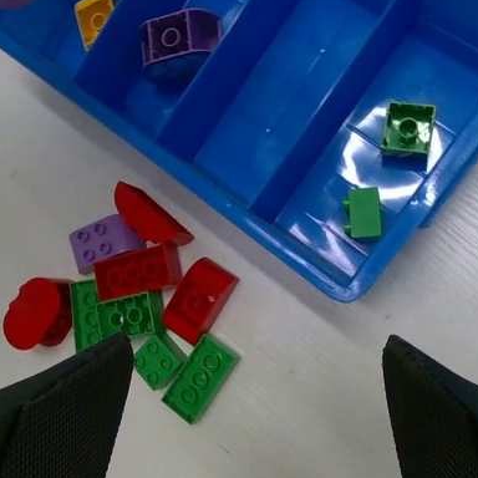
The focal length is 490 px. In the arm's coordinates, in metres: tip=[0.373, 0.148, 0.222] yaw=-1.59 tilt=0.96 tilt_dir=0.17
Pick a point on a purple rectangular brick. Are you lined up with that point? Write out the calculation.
Purple rectangular brick: at (103, 239)
Where the gripper would land, going straight down: (343, 328)
Error right in the picture: about -0.184 m
Error up in the picture: about 0.067 m
Picture right, in the arm's axes = (cos(yaw), sin(yaw)) = (cos(-1.59), sin(-1.59)) = (-0.019, -1.000)
Picture up, in the arm's axes = (-sin(yaw), cos(yaw)) = (1.000, -0.019)
Move = error right * picture right + error up * picture up = -0.184 * (-0.019, -1.000) + 0.067 * (1.000, -0.019) = (0.070, 0.183) m
Target = tip + move = (0.373, 0.148) + (0.070, 0.183) = (0.443, 0.331) m
Distance to move = sqrt(0.070^2 + 0.183^2) = 0.196 m
Lined up (within 0.02 m)? 0.196 >= 0.02, so no
